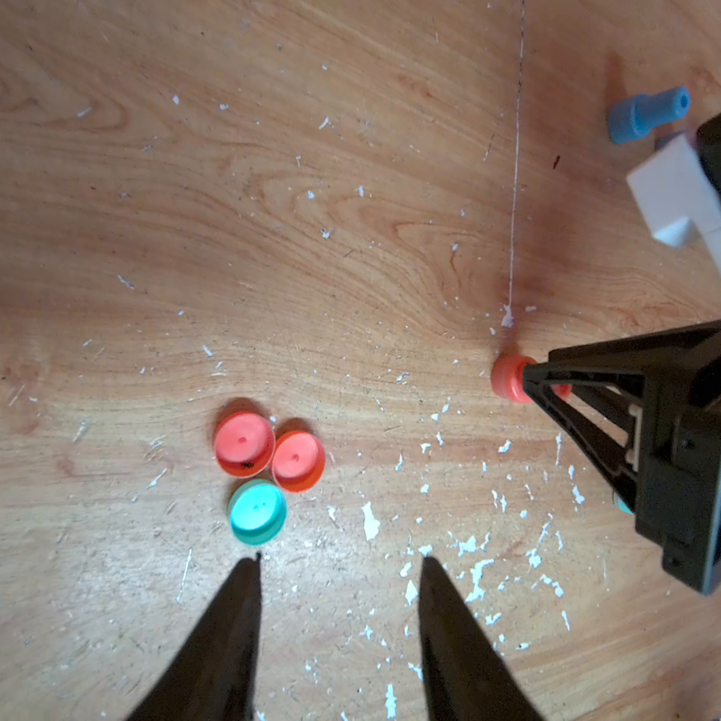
left or right: which way must the orange cap near [242, 441] shift to be centred horizontally in the frame?

right

Is the orange cap near [242, 441] too wide to be grasped by fingers that can open only to 1.3 cm? Write 1 for yes and 0 for no.

1

At a 5 cm opening, is the teal round cap near [258, 509] too wide for the gripper fingers? Write 1 for yes and 0 for no.

0

In camera-relative terms, what left/right, up/down and forward/back movement carries the teal round cap near [258, 509] to the position of the orange cap near [242, 441]? Answer in cm. Use signs: + is left and up and forward.

(0.6, 3.0, -0.5)

